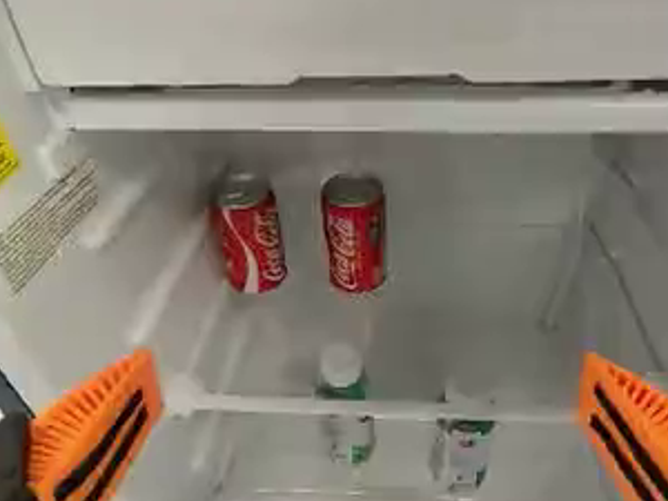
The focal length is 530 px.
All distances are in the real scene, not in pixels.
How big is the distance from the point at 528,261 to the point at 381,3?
0.464 meters

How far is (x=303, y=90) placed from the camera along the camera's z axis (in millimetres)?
262

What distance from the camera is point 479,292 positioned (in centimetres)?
65.3

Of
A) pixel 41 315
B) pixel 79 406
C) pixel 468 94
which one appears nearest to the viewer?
pixel 79 406

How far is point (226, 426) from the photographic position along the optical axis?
0.549 m

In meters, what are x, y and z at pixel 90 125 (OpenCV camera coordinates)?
(-0.129, -0.066, 0.291)

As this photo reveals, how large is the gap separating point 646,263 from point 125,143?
0.420 metres

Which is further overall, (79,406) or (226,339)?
(226,339)

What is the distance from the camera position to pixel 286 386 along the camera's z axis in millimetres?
633

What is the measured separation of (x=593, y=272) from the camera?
1.801ft

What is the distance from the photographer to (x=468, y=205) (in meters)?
0.584

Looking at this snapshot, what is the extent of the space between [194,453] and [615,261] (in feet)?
1.429

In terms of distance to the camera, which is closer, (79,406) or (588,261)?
(79,406)

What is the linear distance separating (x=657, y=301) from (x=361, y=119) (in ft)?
1.025

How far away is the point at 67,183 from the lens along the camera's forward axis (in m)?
0.307

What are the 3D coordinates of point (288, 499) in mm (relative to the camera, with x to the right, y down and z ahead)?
(-45, 255, 541)

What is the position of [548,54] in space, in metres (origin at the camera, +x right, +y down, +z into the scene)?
(0.096, -0.087, 0.230)

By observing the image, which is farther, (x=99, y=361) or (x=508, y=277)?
(x=508, y=277)

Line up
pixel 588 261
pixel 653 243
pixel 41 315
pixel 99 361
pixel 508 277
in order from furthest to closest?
pixel 508 277, pixel 588 261, pixel 653 243, pixel 99 361, pixel 41 315

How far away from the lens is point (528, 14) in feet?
0.719

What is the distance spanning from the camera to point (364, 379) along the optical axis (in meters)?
0.493

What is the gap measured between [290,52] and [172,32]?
0.173 feet

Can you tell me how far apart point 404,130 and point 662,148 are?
0.873 feet
